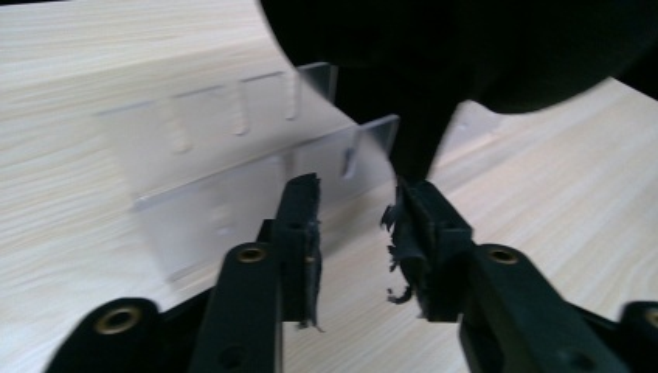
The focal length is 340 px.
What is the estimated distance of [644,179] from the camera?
0.300m

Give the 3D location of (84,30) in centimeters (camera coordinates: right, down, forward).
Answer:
(-24.3, -15.6, 33.2)

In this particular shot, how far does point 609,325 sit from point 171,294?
7.17 inches

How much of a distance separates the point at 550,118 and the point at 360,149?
0.860 feet

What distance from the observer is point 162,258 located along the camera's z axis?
0.161 meters

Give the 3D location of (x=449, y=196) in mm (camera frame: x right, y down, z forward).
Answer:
(90, 7, 252)

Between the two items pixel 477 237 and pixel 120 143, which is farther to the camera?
pixel 477 237

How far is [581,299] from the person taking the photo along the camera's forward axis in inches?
8.28

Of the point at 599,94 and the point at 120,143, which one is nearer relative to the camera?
the point at 120,143

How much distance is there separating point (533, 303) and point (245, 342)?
4.8cm

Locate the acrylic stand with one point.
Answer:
(233,163)

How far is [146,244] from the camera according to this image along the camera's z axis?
0.195 meters

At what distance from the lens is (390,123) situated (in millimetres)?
190

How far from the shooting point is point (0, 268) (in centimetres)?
17.6

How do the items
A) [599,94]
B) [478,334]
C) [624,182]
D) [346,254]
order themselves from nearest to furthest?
1. [478,334]
2. [346,254]
3. [624,182]
4. [599,94]

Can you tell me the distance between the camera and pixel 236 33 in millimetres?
370

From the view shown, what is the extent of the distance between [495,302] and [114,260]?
19.7 cm

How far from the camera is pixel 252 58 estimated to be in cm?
34.1
